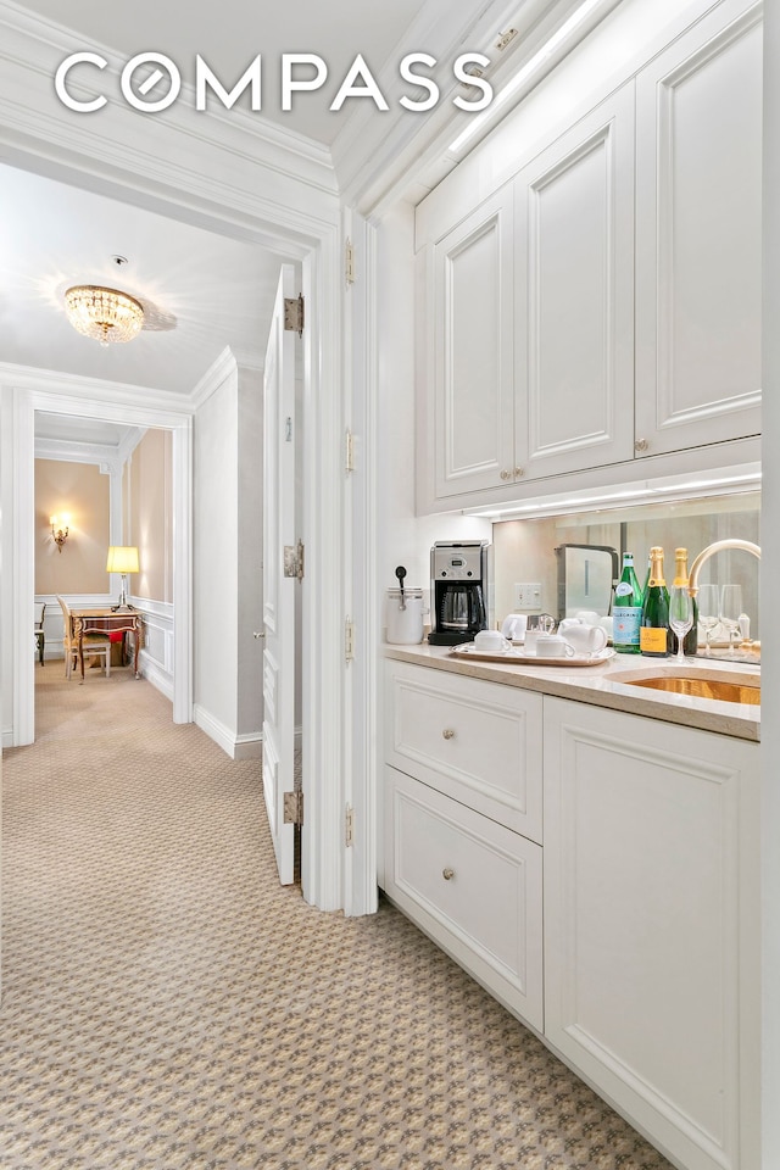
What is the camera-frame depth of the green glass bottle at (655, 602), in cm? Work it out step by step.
Edges: (655, 547), (655, 657)
True span across the view ≈ 30.8 cm
Span in the image = 657 - 547 = 110 px
Focal length ≈ 600 px
Depth = focal length · true span / span in the image = 600 · 30.8 / 110 = 168.0 cm
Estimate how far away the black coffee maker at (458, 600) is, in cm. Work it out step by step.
Edges: (459, 543), (456, 645)
True span across the view ≈ 34.5 cm
Span in the image = √((459 - 456)² + (645 - 543)²) = 102 px
Depth = focal length · true span / span in the image = 600 · 34.5 / 102 = 202.9 cm
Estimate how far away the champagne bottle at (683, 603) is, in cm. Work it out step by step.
Edges: (683, 548), (682, 658)
True span across the view ≈ 30.1 cm
Span in the image = √((683 - 682)² + (658 - 548)²) = 110 px
Depth = focal length · true span / span in the image = 600 · 30.1 / 110 = 164.2 cm
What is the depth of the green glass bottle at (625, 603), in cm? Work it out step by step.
Edges: (629, 553), (624, 653)
True span across the view ≈ 29.6 cm
Span in the image = √((629 - 624)² + (653 - 553)²) = 100 px
Depth = focal length · true span / span in the image = 600 · 29.6 / 100 = 177.6 cm
